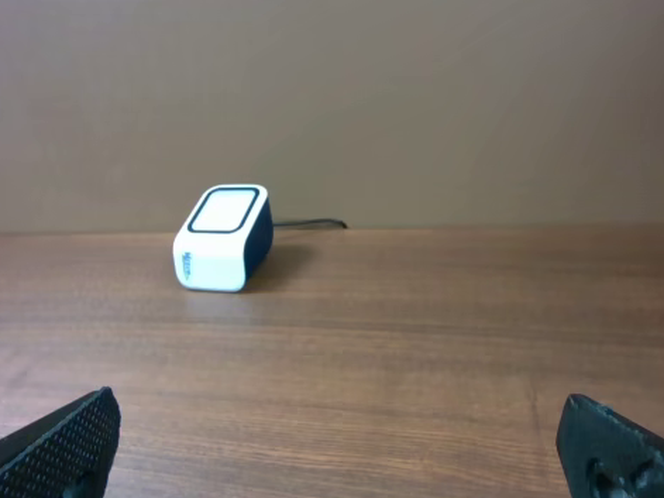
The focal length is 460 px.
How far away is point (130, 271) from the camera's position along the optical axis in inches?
23.70

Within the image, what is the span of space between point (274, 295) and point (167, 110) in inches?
12.20

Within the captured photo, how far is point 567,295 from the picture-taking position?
448 mm

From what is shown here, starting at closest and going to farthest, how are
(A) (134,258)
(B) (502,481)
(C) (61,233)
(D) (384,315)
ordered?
(B) (502,481)
(D) (384,315)
(A) (134,258)
(C) (61,233)

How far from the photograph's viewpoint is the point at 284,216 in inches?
26.28

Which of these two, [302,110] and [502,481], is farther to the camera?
[302,110]

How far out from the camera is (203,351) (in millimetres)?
428

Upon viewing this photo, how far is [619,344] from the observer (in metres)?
0.376

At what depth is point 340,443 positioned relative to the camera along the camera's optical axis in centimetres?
31.7

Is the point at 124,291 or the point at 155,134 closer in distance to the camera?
the point at 124,291

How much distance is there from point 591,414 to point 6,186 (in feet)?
2.869

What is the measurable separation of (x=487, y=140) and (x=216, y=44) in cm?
35.8

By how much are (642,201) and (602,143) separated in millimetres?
95

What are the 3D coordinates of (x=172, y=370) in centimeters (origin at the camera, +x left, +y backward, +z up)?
(14.2, -40.9, -10.8)

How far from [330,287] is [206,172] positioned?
0.274 meters

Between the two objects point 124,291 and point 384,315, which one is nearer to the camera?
point 384,315

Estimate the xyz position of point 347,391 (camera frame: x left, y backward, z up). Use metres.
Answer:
(-0.012, -0.362, -0.113)

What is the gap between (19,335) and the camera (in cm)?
49.0

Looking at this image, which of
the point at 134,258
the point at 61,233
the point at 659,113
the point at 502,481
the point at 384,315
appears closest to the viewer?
the point at 502,481

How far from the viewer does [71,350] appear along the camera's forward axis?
452mm

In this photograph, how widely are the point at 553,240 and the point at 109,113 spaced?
61.7cm

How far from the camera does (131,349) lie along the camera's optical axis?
446mm

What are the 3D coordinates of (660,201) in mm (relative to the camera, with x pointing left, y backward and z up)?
(-408, -557, 60)
